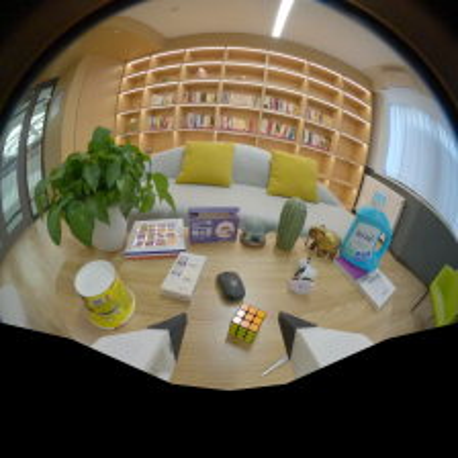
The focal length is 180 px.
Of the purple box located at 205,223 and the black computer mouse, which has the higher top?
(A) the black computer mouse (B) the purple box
B
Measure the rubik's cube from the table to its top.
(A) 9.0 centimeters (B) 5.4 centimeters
B
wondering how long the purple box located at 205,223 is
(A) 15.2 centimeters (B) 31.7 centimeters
A
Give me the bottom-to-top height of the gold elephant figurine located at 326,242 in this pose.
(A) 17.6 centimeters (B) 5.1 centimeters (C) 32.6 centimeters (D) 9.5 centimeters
D
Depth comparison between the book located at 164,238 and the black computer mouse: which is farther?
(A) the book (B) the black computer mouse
A
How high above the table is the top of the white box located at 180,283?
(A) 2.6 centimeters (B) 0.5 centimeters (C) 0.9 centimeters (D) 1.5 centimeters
A
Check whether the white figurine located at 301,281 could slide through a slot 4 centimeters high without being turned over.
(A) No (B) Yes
A
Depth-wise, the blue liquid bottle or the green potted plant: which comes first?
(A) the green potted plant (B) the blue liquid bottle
A
